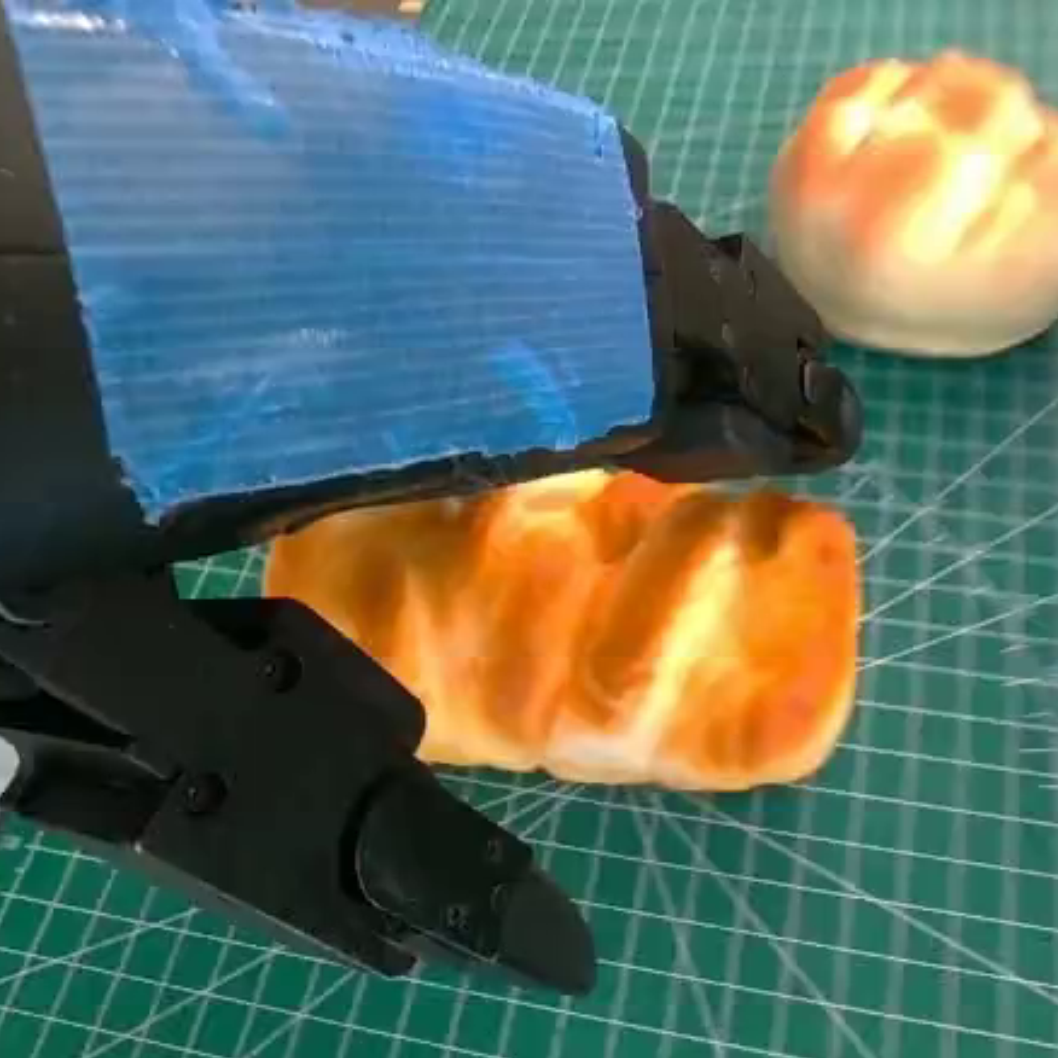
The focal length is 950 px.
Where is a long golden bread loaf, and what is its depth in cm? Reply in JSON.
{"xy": [593, 634], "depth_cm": 15.7}
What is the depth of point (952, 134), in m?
0.202
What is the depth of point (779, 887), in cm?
17.5
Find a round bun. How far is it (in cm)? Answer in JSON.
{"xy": [940, 204], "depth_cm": 20.0}
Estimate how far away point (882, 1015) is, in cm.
16.3
